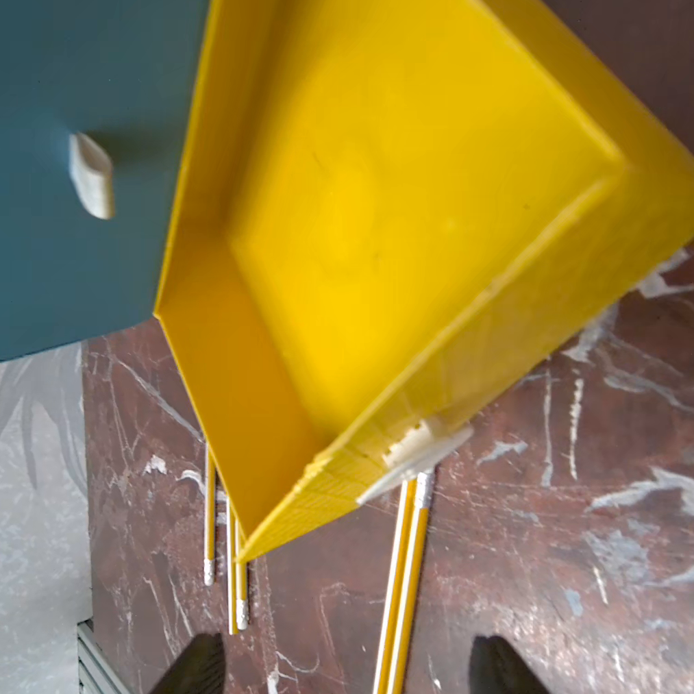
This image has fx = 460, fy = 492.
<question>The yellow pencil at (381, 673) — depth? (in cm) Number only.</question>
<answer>22.2</answer>
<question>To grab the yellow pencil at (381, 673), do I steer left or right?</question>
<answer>right</answer>
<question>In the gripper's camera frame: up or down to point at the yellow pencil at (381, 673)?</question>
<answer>down</answer>
